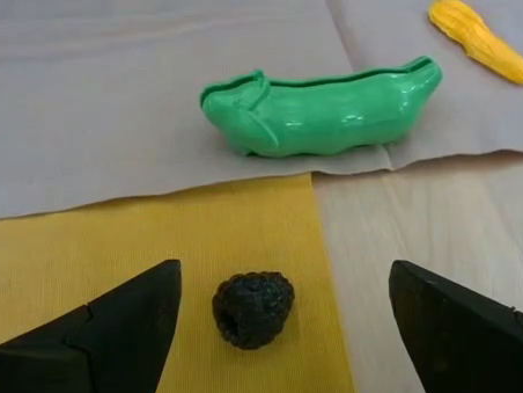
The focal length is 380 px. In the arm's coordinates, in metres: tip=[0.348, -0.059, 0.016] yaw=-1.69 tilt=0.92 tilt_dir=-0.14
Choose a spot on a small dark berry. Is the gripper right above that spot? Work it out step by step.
Small dark berry: pixel (253, 307)
Where the gripper would land: (284, 290)
Gap right in the image ~ -0.009 m
Gap up in the image ~ -0.006 m
Image right, in the arm's axes = (cos(yaw), sin(yaw)) = (cos(-1.69), sin(-1.69)) = (-0.119, -0.993)
Image up, in the arm's axes = (-sin(yaw), cos(yaw)) = (0.993, -0.119)
Move = gap right * image right + gap up * image up = -0.009 * (-0.119, -0.993) + (-0.006) * (0.993, -0.119) = (-0.005, 0.010) m
New position = tip + move = (0.348, -0.059) + (-0.005, 0.010) = (0.343, -0.049) m
Length of the move = sqrt((-0.005)**2 + 0.010**2) = 0.011 m
Lined up (within 0.02 m)? 0.011 < 0.02, so yes
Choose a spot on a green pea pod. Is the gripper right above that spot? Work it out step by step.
Green pea pod: pixel (318, 107)
Where the gripper would land: (284, 290)
Gap right in the image ~ 0.014 m
Gap up in the image ~ 0.066 m
Image right, in the arm's axes = (cos(yaw), sin(yaw)) = (cos(-1.69), sin(-1.69)) = (-0.119, -0.993)
Image up, in the arm's axes = (-sin(yaw), cos(yaw)) = (0.993, -0.119)
Move = gap right * image right + gap up * image up = 0.014 * (-0.119, -0.993) + 0.066 * (0.993, -0.119) = (0.064, -0.022) m
New position = tip + move = (0.348, -0.059) + (0.064, -0.022) = (0.412, -0.081) m
Length of the move = sqrt(0.064**2 + (-0.022)**2) = 0.068 m
Lined up (within 0.02 m)? 0.068 >= 0.02, so no
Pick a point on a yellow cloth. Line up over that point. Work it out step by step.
Yellow cloth: pixel (16, 289)
Where the gripper would land: (284, 290)
Gap right in the image ~ -0.091 m
Gap up in the image ~ 0.004 m
Image right, in the arm's axes = (cos(yaw), sin(yaw)) = (cos(-1.69), sin(-1.69)) = (-0.119, -0.993)
Image up, in the arm's axes = (-sin(yaw), cos(yaw)) = (0.993, -0.119)
Move = gap right * image right + gap up * image up = -0.091 * (-0.119, -0.993) + 0.004 * (0.993, -0.119) = (0.015, 0.090) m
New position = tip + move = (0.348, -0.059) + (0.015, 0.090) = (0.363, 0.031) m
Length of the move = sqrt(0.015**2 + 0.090**2) = 0.091 m
Lined up before moving (within 0.02 m)? 0.091 >= 0.02, so no
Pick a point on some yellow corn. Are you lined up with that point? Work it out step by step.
Yellow corn: pixel (478, 42)
Where the gripper would land: (284, 290)
Gap right in the image ~ 0.106 m
Gap up in the image ~ 0.132 m
Image right, in the arm's axes = (cos(yaw), sin(yaw)) = (cos(-1.69), sin(-1.69)) = (-0.119, -0.993)
Image up, in the arm's axes = (-sin(yaw), cos(yaw)) = (0.993, -0.119)
Move = gap right * image right + gap up * image up = 0.106 * (-0.119, -0.993) + 0.132 * (0.993, -0.119) = (0.118, -0.121) m
New position = tip + move = (0.348, -0.059) + (0.118, -0.121) = (0.466, -0.180) m
Length of the move = sqrt(0.118**2 + (-0.121)**2) = 0.169 m
Lined up (within 0.02 m)? 0.169 >= 0.02, so no
